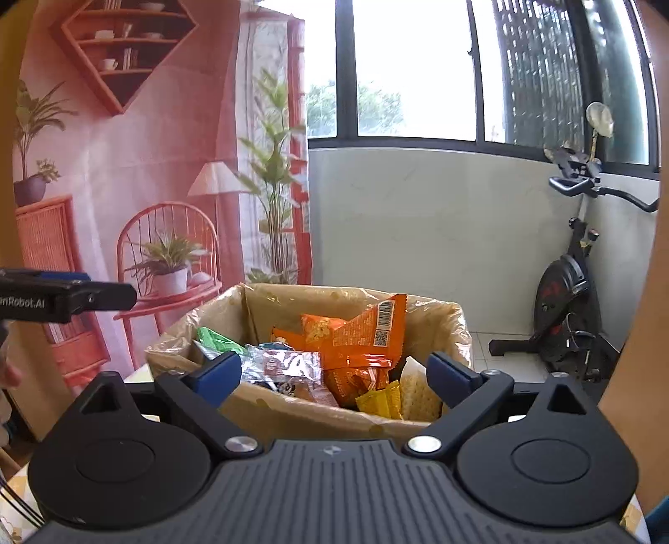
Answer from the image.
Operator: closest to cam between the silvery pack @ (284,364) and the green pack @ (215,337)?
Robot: silvery pack
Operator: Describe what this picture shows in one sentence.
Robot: A black gripper is in front of an open box of colourful snack packs, with a pink printed curtain, windows and an exercise bike behind it.
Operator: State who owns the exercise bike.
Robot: Can't tell from the photo.
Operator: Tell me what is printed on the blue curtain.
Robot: The curtain is pink, printed with a room scene.
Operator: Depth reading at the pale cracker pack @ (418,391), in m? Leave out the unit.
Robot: 0.283
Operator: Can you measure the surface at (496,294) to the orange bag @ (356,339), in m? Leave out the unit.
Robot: 1.544
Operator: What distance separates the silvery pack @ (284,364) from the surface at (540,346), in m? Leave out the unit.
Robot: 1.487
